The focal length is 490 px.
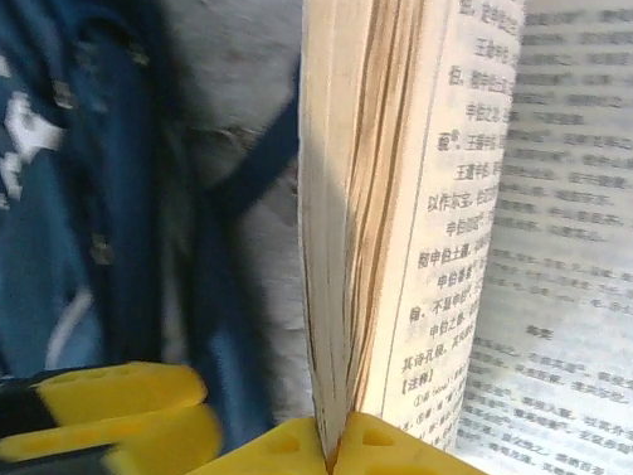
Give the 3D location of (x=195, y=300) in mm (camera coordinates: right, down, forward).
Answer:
(-59, 31, 239)

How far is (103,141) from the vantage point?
0.251 m

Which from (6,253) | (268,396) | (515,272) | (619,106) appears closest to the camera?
(619,106)

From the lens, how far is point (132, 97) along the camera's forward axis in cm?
23.3

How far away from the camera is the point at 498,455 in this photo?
0.193 m

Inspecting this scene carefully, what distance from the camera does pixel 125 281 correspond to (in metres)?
0.223

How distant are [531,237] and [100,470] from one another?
0.513ft

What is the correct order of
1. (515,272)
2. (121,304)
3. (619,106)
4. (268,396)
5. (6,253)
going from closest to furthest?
(619,106)
(515,272)
(121,304)
(268,396)
(6,253)

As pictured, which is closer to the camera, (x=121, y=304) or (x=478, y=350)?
(x=478, y=350)

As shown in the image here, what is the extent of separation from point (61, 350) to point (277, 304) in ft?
0.445

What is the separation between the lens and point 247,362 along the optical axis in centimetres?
25.2

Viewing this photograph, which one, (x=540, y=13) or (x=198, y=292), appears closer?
(x=540, y=13)

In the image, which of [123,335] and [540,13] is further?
[123,335]

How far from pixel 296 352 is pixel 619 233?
0.166m

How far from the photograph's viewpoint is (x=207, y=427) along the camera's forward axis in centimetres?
16.5

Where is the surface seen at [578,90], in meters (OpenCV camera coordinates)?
(0.084, -0.047, 0.158)

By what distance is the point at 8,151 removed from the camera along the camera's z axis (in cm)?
36.2

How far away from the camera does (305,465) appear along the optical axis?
7.1cm

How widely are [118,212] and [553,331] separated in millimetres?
188

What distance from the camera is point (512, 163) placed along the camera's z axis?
0.572ft

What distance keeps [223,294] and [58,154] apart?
5.19 inches

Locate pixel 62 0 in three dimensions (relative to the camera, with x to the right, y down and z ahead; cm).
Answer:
(-12.2, -11.3, 24.0)

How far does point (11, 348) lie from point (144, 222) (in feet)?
0.880
